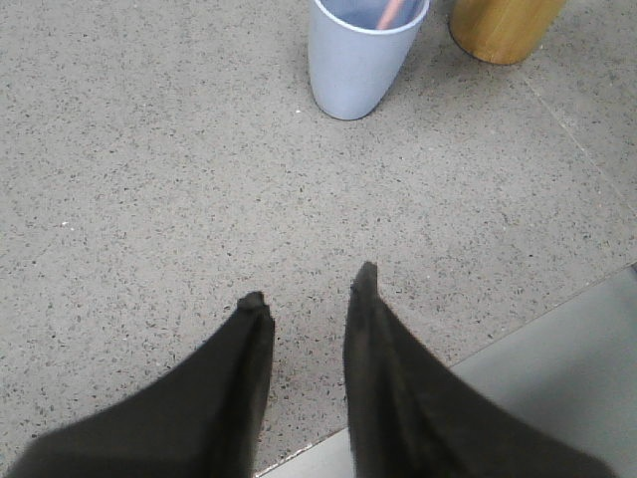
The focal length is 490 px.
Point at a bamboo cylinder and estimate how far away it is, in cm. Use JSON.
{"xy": [499, 32], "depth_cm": 41.6}
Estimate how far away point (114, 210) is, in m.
0.345
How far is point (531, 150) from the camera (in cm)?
40.8
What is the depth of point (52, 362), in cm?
29.7
